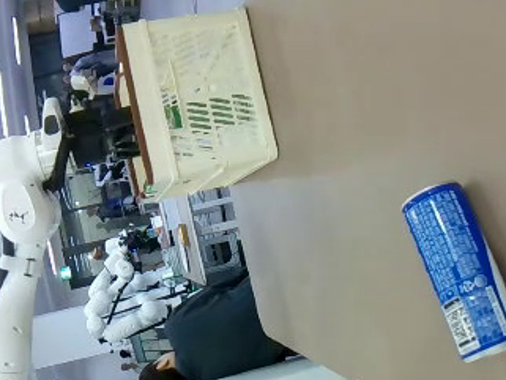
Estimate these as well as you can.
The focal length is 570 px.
Longest visible extent of the blue can (centimeters)? Reply in plain English.
Maybe 13.3 cm.

